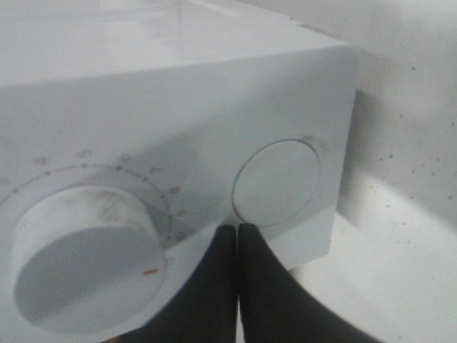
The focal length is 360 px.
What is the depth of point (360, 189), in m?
0.15
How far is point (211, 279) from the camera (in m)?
0.09
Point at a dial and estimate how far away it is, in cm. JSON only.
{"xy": [86, 260], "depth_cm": 8.4}
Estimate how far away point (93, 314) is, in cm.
9.2
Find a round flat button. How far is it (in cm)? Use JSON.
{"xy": [279, 181], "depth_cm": 12.2}
